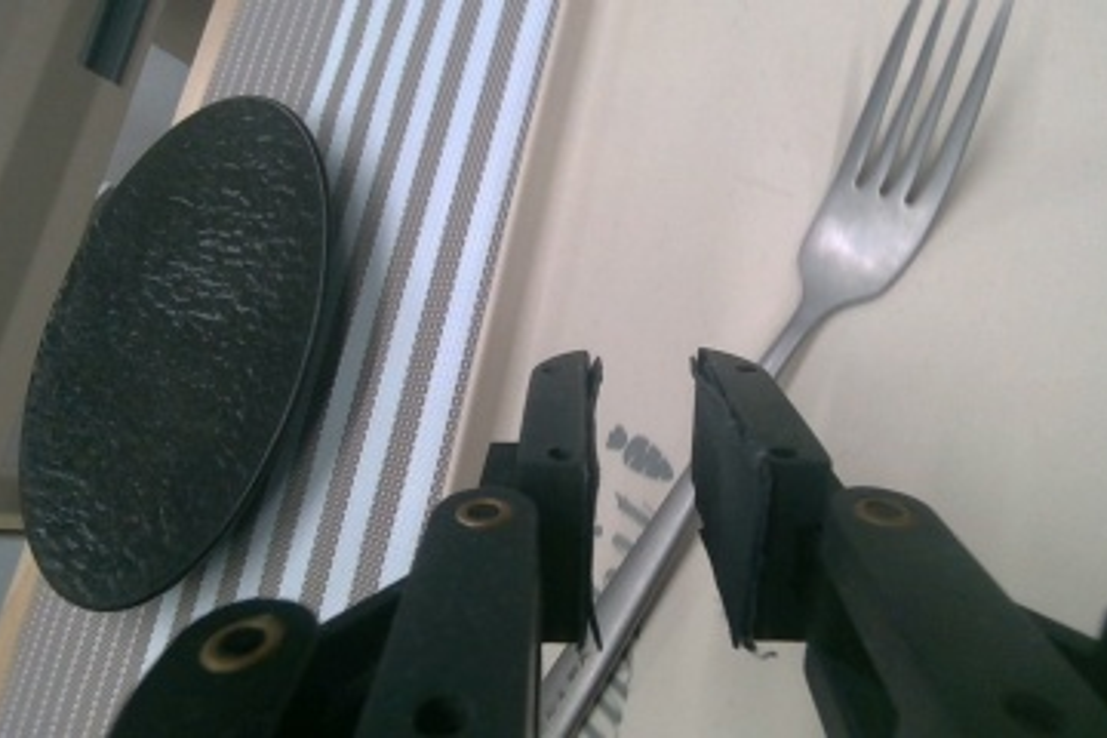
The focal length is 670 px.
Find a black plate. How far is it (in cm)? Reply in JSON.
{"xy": [176, 345], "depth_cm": 28.0}
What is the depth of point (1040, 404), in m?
0.122
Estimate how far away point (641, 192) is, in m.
0.182
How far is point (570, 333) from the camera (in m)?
0.182
